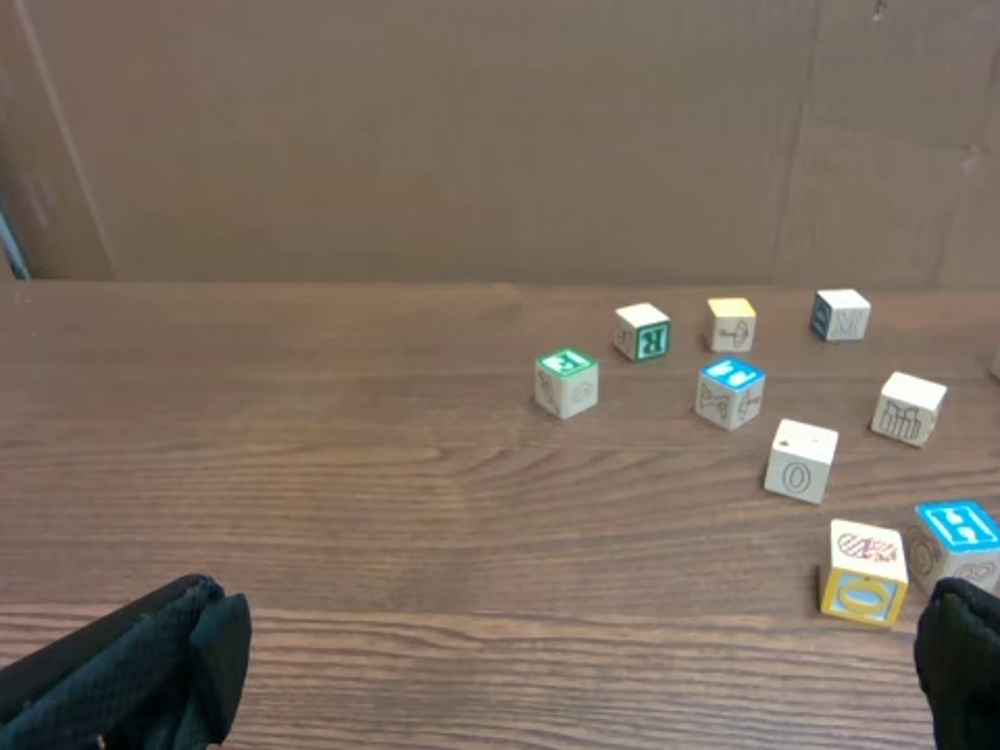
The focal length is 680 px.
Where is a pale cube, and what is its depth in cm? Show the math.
Position in the image: (861, 571)
Edges: (855, 620), (873, 526)
Size in the image = √((873 - 855)² + (620 - 526)²) = 96 px
True size ≈ 4.1 cm
Depth = focal length · true size / size in the image = 680 · 4.1 / 96 = 29.0 cm
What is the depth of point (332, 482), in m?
0.375
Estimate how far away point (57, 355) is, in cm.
50.3
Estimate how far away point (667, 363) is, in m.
0.488
